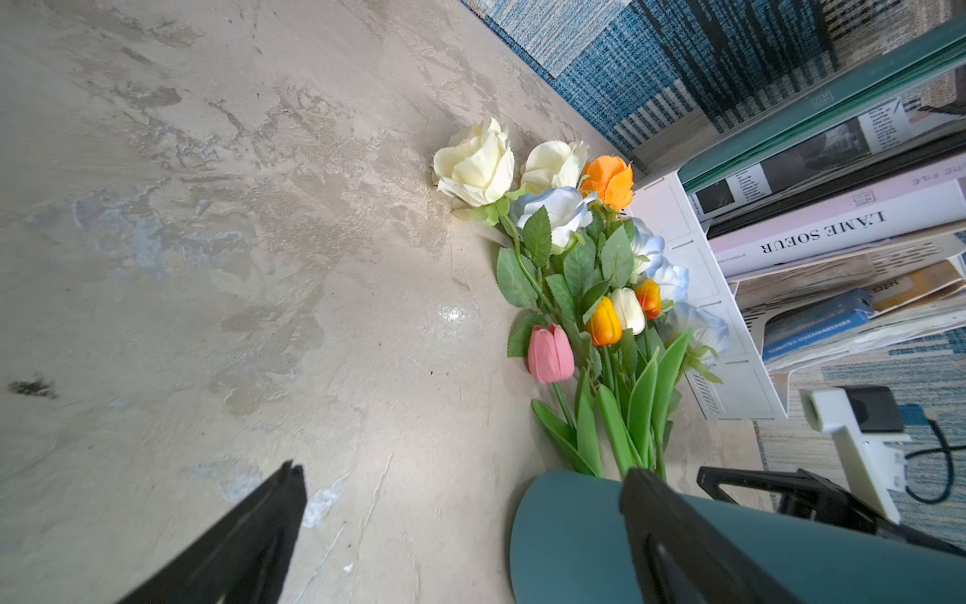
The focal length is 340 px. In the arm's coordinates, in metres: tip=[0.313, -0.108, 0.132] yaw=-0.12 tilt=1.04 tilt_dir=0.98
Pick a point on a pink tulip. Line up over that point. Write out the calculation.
Pink tulip: at (551, 355)
Where the gripper would land: (333, 468)
Offset right in the image ≈ 0.149 m
Offset up in the image ≈ 0.072 m
Image right, in the arm's axes = (cos(yaw), sin(yaw)) = (cos(-0.12), sin(-0.12)) = (0.993, -0.120)
Image up, in the arm's axes = (-sin(yaw), cos(yaw)) = (0.120, 0.993)
Move = offset right · image right + offset up · image up = 0.149 · (0.993, -0.120) + 0.072 · (0.120, 0.993) = (0.157, 0.054) m
New position = tip + move = (0.313, -0.108) + (0.157, 0.054) = (0.470, -0.054) m
Length of the move = √(0.157² + 0.054²) = 0.166 m
Lined up before moving (within 0.02 m)? 0.166 ≥ 0.02, so no
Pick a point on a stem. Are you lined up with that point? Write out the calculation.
Stem: at (558, 393)
Where the gripper would land: (333, 468)
Offset right in the image ≈ 0.183 m
Offset up in the image ≈ 0.050 m
Image right, in the arm's axes = (cos(yaw), sin(yaw)) = (cos(-0.12), sin(-0.12)) = (0.993, -0.120)
Image up, in the arm's axes = (-sin(yaw), cos(yaw)) = (0.120, 0.993)
Move = offset right · image right + offset up · image up = 0.183 · (0.993, -0.120) + 0.050 · (0.120, 0.993) = (0.188, 0.028) m
New position = tip + move = (0.313, -0.108) + (0.188, 0.028) = (0.501, -0.080) m
Length of the move = √(0.188² + 0.028²) = 0.190 m
Lined up (within 0.02 m)? 0.190 ≥ 0.02, so no
